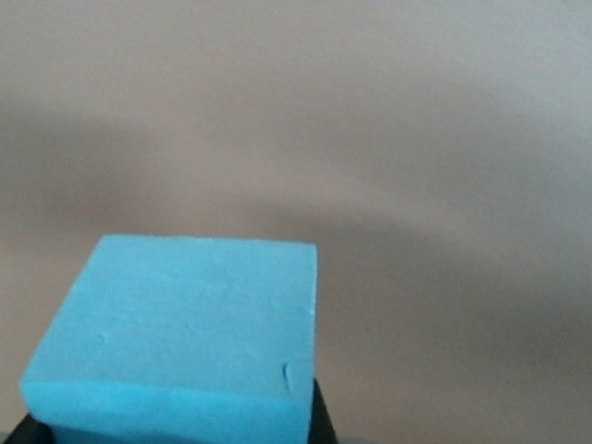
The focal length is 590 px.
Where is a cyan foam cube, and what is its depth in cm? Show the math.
Location: (168, 376)
Edge pixels: (23, 393), (309, 401)
Size in the image = sqrt((309 - 23)^2 + (401 - 393)^2) = 286 px
Physical size ≈ 6.0 cm
Depth = focal length * physical size / size in the image = 590 * 6.0 / 286 = 12.4 cm
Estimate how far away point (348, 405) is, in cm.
33.3
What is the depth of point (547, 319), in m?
0.308
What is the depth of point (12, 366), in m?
0.331
